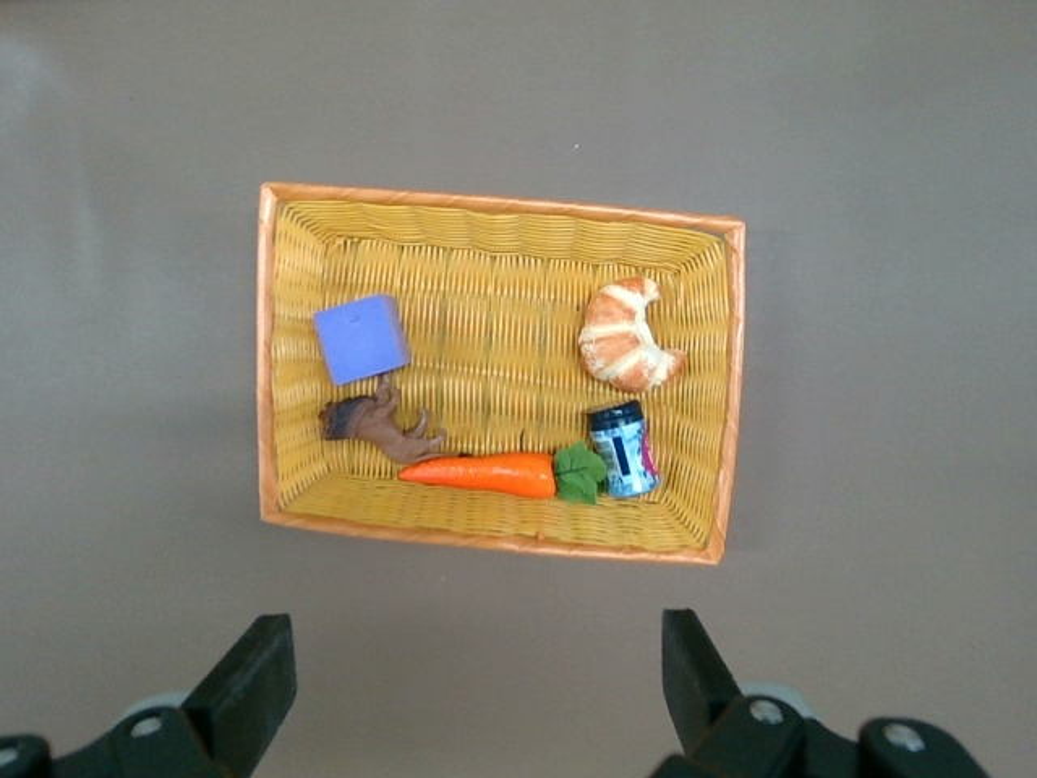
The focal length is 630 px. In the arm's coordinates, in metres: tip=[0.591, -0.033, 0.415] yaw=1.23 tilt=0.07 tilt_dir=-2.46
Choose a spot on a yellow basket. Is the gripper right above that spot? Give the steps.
Yellow basket: pixel (486, 203)
Spot straight below the gripper: (531, 420)
Error right in the image ≈ -0.031 m
Error up in the image ≈ 0.181 m
Image right, in the arm's axes = (cos(yaw), sin(yaw)) = (cos(1.23), sin(1.23)) = (0.334, 0.942)
Image up, in the arm's axes = (-sin(yaw), cos(yaw)) = (-0.942, 0.334)
Move = error right · image right + error up · image up = -0.031 · (0.334, 0.942) + 0.181 · (-0.942, 0.334) = (-0.181, 0.031) m
Target = tip + move = (0.591, -0.033) + (-0.181, 0.031) = (0.410, -0.002) m
Distance to move = √((-0.181)² + 0.031²) = 0.184 m
Lined up (within 0.02 m)? 0.184 ≥ 0.02, so no
